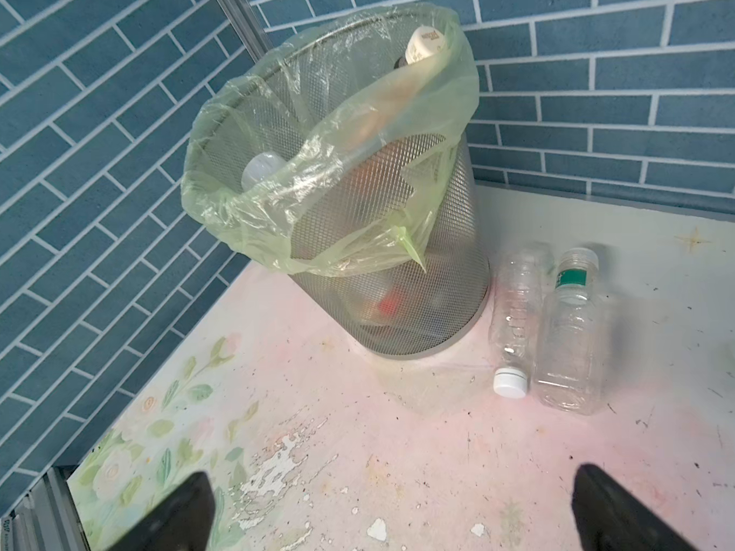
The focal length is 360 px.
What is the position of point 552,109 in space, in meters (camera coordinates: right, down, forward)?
(0.237, -0.198, 0.453)

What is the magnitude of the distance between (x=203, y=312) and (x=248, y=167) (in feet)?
1.465

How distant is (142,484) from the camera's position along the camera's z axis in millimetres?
533

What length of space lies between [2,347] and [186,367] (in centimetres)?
23.8

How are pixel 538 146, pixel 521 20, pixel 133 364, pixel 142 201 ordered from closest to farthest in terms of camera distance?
1. pixel 521 20
2. pixel 538 146
3. pixel 142 201
4. pixel 133 364

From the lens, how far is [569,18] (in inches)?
14.52

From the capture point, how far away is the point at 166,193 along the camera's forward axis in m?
0.661

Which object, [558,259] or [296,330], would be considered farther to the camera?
[296,330]

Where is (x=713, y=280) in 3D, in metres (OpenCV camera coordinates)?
(0.365, 0.004, 0.362)

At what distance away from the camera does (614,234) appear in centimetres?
44.0

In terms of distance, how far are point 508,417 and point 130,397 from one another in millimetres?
671

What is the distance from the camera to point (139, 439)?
0.589 m

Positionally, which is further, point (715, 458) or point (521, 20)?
point (521, 20)

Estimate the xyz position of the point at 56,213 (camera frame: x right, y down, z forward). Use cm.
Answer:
(-45.2, -8.5, 56.3)

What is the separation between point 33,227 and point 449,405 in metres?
0.619

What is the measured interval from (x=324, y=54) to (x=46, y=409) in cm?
66.1

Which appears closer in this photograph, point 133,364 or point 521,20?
point 521,20

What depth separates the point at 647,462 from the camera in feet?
0.998

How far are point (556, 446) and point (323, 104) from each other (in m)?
0.434

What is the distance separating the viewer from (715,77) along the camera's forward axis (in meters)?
0.328

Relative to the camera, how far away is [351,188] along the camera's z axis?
23.2 centimetres

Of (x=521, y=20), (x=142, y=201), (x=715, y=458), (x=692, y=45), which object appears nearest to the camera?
(x=715, y=458)

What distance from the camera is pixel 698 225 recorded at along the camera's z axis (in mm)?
401
